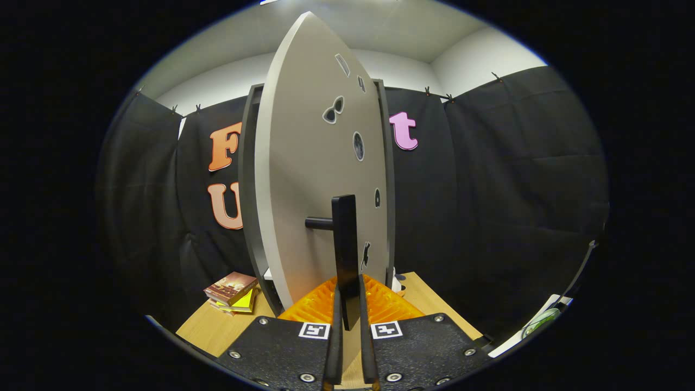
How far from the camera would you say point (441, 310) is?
469 millimeters or so.

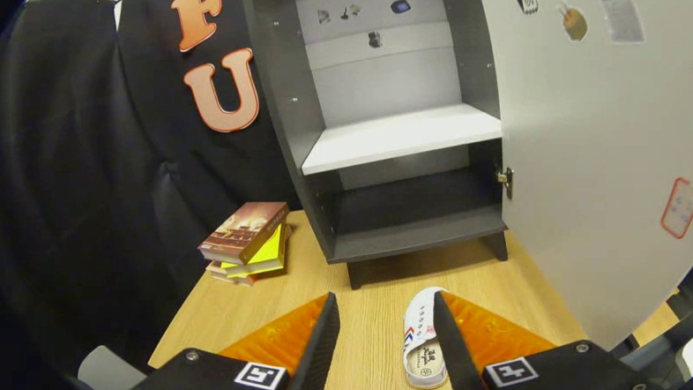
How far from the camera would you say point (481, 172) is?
598 millimeters or so.

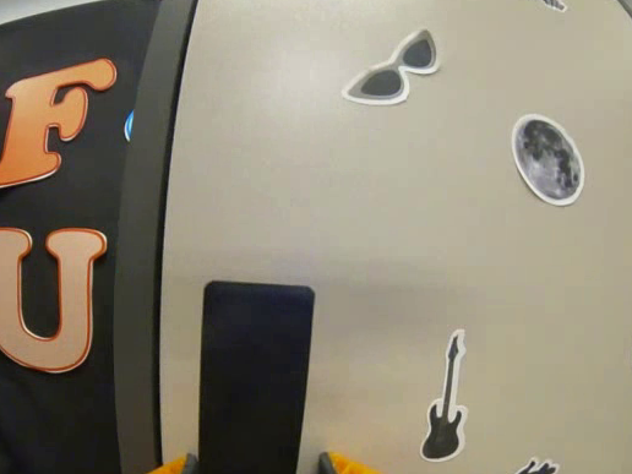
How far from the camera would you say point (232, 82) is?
164 millimeters or so.

